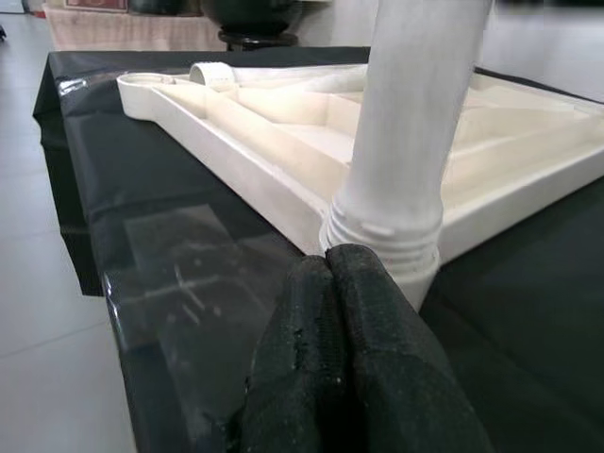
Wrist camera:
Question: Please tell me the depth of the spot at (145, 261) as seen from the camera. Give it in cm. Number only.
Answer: 19.7

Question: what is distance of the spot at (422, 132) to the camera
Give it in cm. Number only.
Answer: 12.2

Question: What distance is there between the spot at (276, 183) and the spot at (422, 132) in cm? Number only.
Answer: 11.0

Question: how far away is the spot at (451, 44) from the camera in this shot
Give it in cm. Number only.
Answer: 10.9

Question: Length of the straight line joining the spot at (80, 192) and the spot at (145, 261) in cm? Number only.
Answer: 10.7

